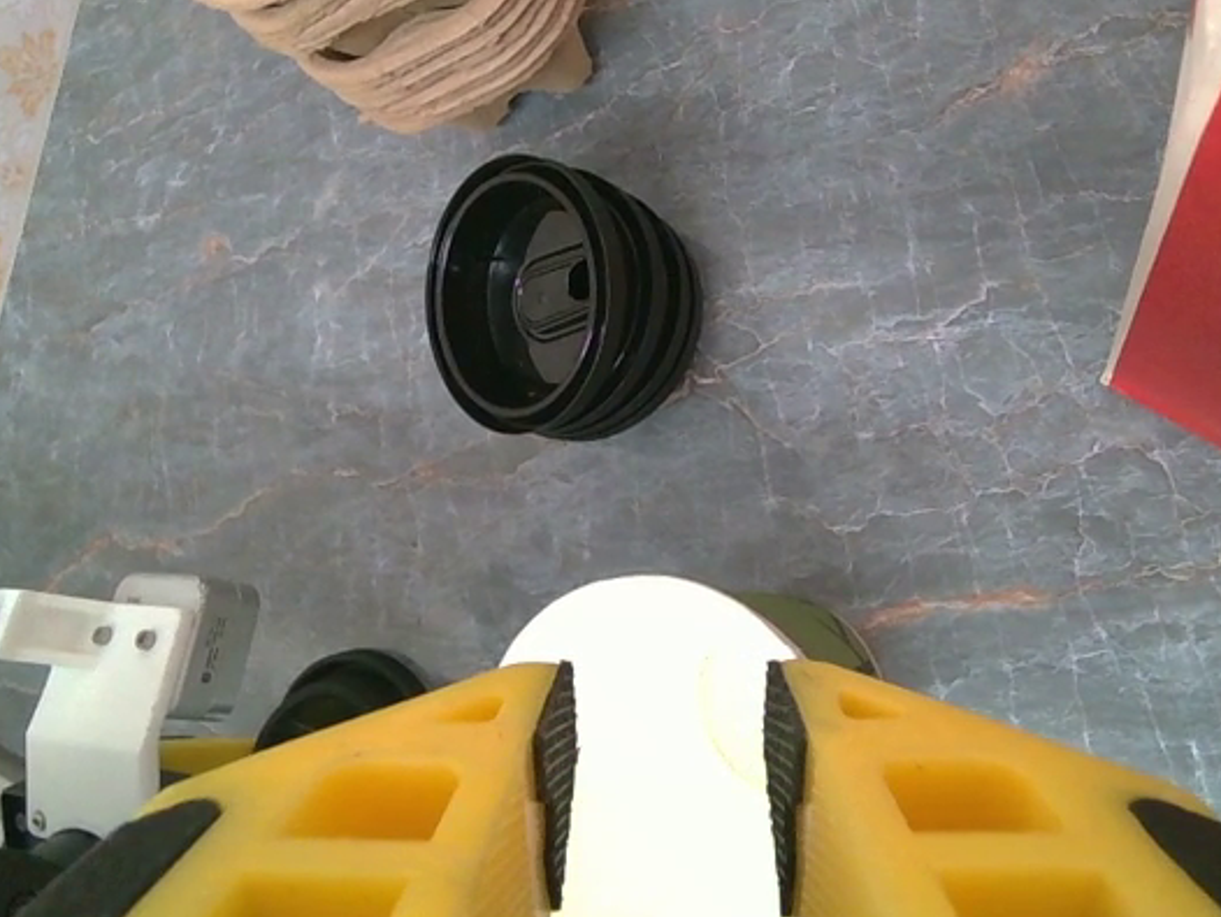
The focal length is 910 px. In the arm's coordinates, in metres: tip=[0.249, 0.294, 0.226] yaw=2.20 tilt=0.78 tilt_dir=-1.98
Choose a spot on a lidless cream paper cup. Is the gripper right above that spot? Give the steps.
Lidless cream paper cup: at (658, 634)
Spot straight below the gripper: (977, 594)
Offset right in the picture ~ -0.052 m
Offset up in the picture ~ -0.005 m
Picture right, in the arm's axes = (cos(yaw), sin(yaw)) = (cos(2.20), sin(2.20)) = (-0.589, 0.808)
Picture up, in the arm's axes = (-sin(yaw), cos(yaw)) = (-0.808, -0.589)
Move = offset right * picture right + offset up * picture up = -0.052 * (-0.589, 0.808) + (-0.005) * (-0.808, -0.589) = (0.035, -0.039) m
New position = tip + move = (0.249, 0.294) + (0.035, -0.039) = (0.284, 0.255) m
Distance to move = sqrt(0.035**2 + (-0.039)**2) = 0.052 m
Lined up (within 0.02 m)? 0.052 >= 0.02, so no
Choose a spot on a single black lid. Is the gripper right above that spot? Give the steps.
Single black lid: at (344, 692)
Spot straight below the gripper: (977, 594)
Offset right in the picture ~ -0.230 m
Offset up in the picture ~ -0.041 m
Picture right, in the arm's axes = (cos(yaw), sin(yaw)) = (cos(2.20), sin(2.20)) = (-0.589, 0.808)
Picture up, in the arm's axes = (-sin(yaw), cos(yaw)) = (-0.808, -0.589)
Move = offset right * picture right + offset up * picture up = -0.230 * (-0.589, 0.808) + (-0.041) * (-0.808, -0.589) = (0.169, -0.162) m
New position = tip + move = (0.249, 0.294) + (0.169, -0.162) = (0.418, 0.132) m
Distance to move = sqrt(0.169**2 + (-0.162)**2) = 0.234 m
Lined up (within 0.02 m)? 0.234 >= 0.02, so no
